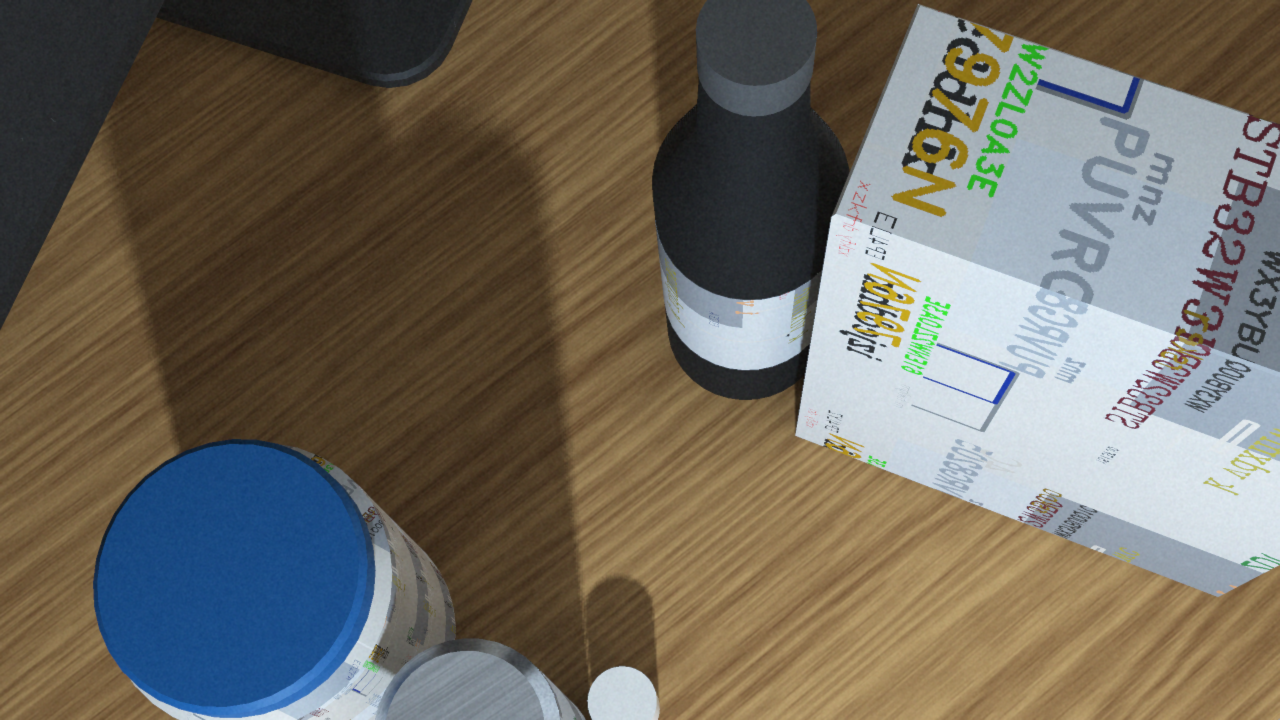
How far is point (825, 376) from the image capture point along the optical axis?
519 millimetres

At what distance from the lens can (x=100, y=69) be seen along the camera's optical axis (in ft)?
1.830

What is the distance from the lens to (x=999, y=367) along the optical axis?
448 mm

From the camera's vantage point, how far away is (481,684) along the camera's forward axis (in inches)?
17.70

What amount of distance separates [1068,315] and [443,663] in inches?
7.71

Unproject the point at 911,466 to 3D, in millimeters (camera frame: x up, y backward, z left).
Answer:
(-38, -578, -98)

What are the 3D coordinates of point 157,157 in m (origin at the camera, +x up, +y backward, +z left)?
(0.082, -0.651, 0.196)

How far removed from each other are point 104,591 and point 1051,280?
10.74 inches

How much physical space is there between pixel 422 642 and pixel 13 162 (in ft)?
0.676

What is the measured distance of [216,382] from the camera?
24.48 inches

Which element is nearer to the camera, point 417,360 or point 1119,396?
point 1119,396

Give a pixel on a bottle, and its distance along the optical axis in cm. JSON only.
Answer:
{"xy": [747, 201], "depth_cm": 45.2}

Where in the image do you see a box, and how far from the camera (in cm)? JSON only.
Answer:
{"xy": [1060, 303], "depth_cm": 39.0}

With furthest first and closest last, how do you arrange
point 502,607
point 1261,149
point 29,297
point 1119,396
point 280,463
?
point 29,297 → point 502,607 → point 280,463 → point 1119,396 → point 1261,149

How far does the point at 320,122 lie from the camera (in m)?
0.652

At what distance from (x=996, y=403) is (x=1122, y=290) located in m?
0.096

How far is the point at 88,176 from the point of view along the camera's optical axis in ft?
2.134

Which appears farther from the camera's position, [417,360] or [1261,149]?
[417,360]

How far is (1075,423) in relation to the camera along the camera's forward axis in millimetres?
466
